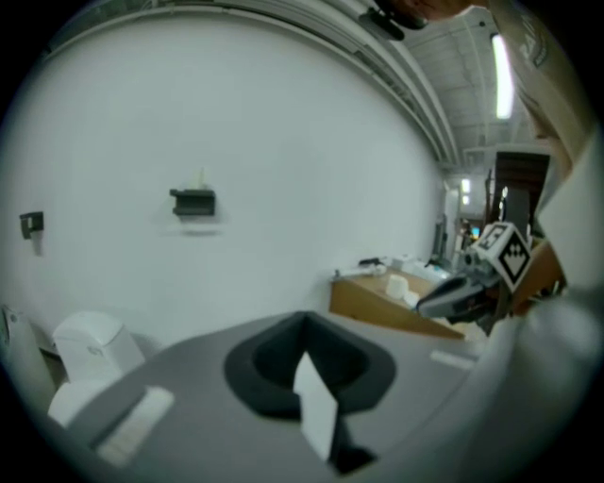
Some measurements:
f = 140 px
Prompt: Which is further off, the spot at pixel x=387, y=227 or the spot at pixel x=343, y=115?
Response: The spot at pixel x=387, y=227.

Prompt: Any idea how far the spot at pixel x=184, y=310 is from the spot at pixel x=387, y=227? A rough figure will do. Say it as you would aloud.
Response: One hundred sixty-five centimetres.

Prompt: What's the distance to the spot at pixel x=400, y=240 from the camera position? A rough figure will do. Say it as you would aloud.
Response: One hundred forty-eight centimetres.

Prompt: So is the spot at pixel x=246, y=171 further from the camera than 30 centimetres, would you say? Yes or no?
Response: Yes.

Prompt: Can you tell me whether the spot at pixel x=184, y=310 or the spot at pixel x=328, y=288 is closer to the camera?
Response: The spot at pixel x=184, y=310.

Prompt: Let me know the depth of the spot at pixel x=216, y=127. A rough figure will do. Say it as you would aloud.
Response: Forty-eight centimetres.

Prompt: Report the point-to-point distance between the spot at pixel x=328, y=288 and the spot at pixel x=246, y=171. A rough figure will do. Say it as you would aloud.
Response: Eighty-nine centimetres.

